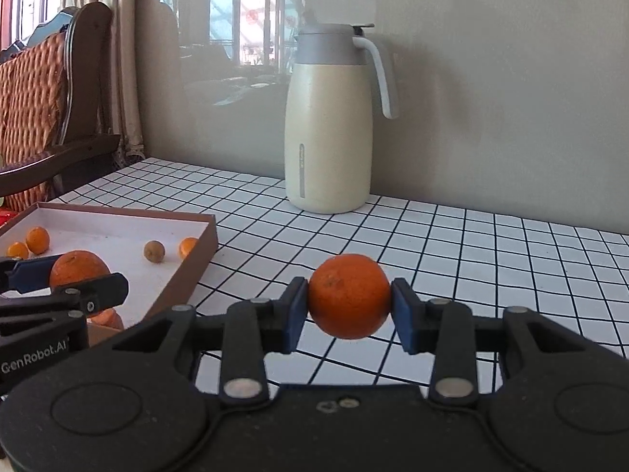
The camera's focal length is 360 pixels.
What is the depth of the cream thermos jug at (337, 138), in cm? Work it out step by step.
Real span ≈ 26.8 cm
Endpoints: (327, 212), (353, 26)
Apparent span = sqrt((353 - 327)^2 + (212 - 26)^2) = 188 px
Depth = focal length * real span / apparent span = 360 * 26.8 / 188 = 51.3 cm
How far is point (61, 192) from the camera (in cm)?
62.2
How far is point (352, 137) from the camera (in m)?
0.495
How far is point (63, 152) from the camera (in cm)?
57.8
